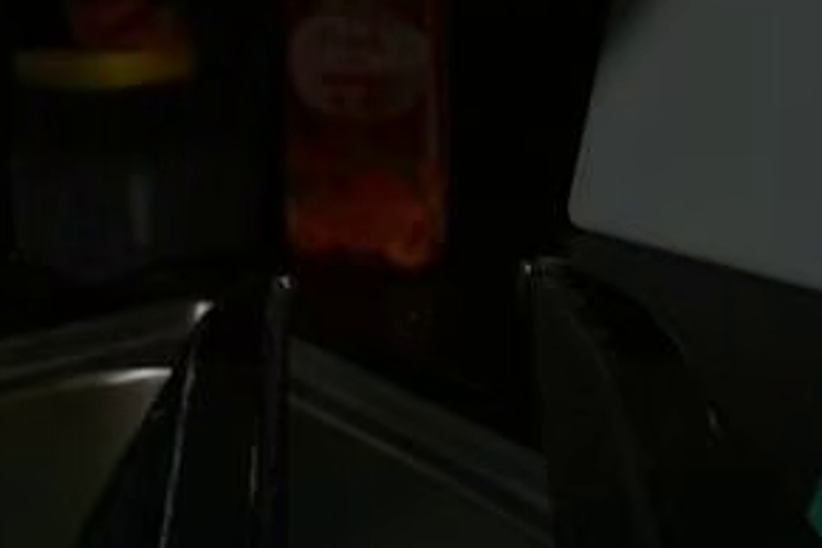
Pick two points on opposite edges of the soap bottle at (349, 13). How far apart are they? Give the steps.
Real size ≈ 8.7 cm
Edge pixels: (290, 13), (445, 14)
Size in the image = √((445 − 290)² + (14 − 13)²) = 155 px
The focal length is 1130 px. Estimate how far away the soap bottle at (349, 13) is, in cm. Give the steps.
Distance from the camera = focal length × real size ÷ size in the image = 1130 × 8.7 ÷ 155 = 63.4 cm
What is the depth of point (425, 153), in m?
0.635
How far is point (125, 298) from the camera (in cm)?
63.3
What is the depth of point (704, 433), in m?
0.079
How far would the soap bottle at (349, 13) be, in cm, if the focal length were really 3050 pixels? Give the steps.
Distance from the camera = focal length × real size ÷ size in the image = 3050 × 8.7 ÷ 155 = 171.2 cm
